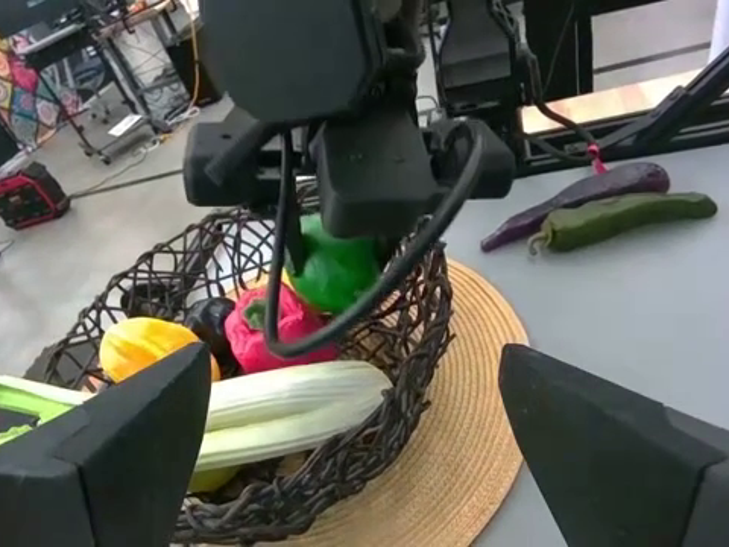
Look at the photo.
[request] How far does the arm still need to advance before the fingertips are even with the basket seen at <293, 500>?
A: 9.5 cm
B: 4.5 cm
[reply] A
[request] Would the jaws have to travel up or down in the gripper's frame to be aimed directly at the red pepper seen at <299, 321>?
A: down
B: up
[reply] A
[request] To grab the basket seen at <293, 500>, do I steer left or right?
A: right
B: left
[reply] B
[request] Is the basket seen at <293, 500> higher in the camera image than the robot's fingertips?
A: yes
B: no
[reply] B
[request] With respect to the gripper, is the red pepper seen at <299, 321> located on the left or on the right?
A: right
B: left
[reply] B
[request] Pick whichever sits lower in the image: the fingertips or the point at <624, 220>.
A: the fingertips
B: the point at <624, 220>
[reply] A
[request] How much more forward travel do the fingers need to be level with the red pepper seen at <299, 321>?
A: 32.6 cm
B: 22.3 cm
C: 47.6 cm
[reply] B
